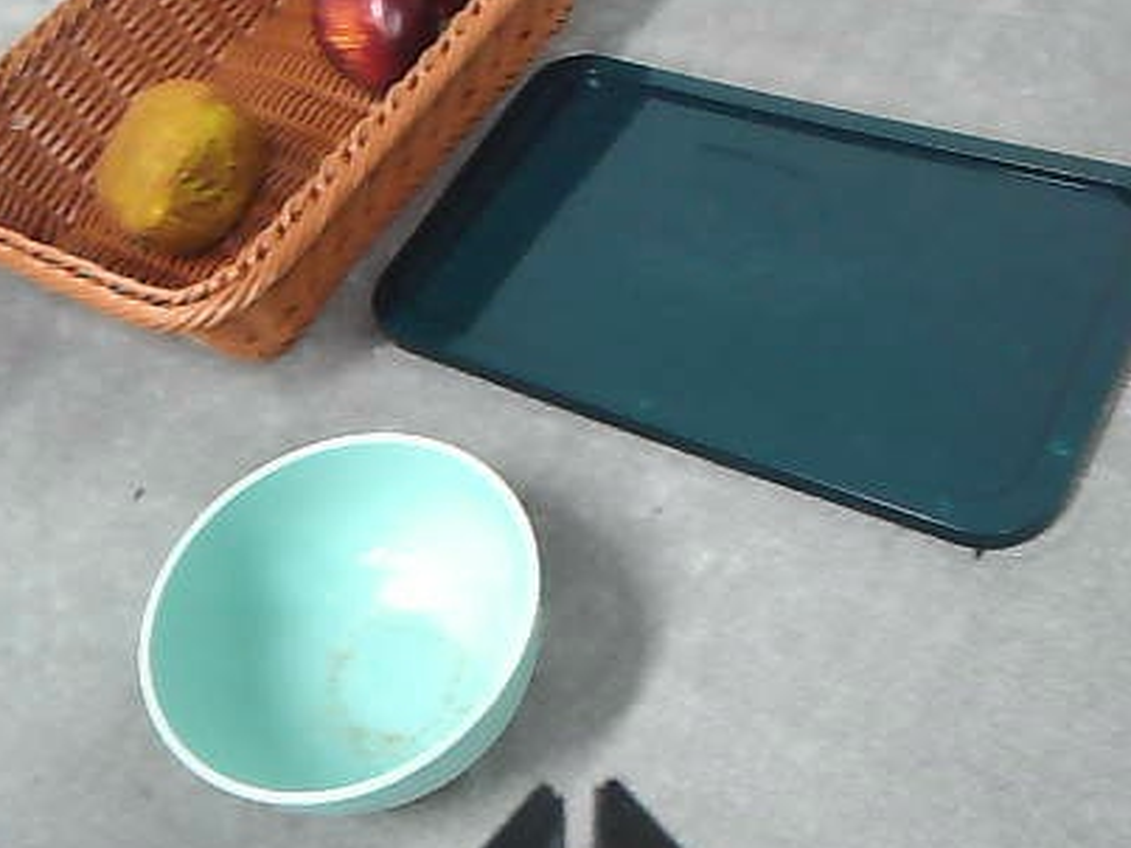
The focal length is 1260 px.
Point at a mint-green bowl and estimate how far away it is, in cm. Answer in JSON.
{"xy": [346, 619], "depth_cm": 42.2}
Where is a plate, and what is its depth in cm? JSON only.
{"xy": [804, 285], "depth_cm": 45.6}
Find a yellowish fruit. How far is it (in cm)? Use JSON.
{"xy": [178, 164], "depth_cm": 48.1}
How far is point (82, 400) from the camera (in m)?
0.506
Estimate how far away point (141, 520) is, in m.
0.467
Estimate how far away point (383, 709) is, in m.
0.406
